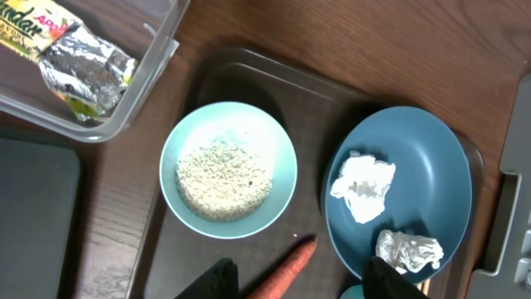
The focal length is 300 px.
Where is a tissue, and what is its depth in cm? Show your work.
Position in the image: (362, 183)
Opposite edges: (352, 214), (373, 156)
Span in the image = sqrt((373 - 352)^2 + (214 - 156)^2) = 62 px
True span: about 6.8 cm
Depth = focal length * true span / span in the image = 300 * 6.8 / 62 = 32.9 cm
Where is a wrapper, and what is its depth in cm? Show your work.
Position in the image: (404, 250)
Opposite edges: (376, 248), (440, 259)
Span in the image = sqrt((440 - 376)^2 + (259 - 248)^2) = 65 px
True span: about 7.2 cm
Depth = focal length * true span / span in the image = 300 * 7.2 / 65 = 33.2 cm
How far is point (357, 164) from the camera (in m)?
0.331
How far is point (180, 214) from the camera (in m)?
0.253
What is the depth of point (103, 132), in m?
0.187
